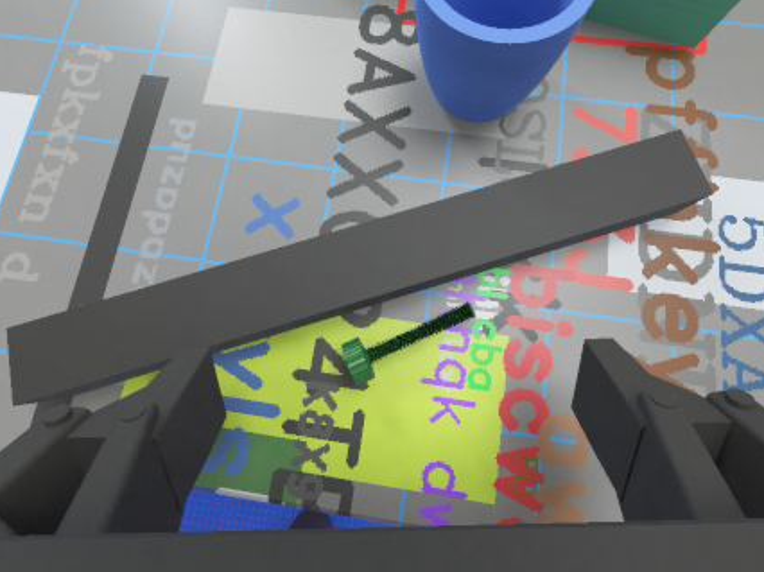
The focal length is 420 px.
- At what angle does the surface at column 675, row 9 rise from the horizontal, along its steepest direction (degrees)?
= 90
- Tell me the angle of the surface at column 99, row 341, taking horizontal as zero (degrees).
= 0
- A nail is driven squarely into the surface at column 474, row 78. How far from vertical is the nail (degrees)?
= 86
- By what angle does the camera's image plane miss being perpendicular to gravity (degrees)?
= 9
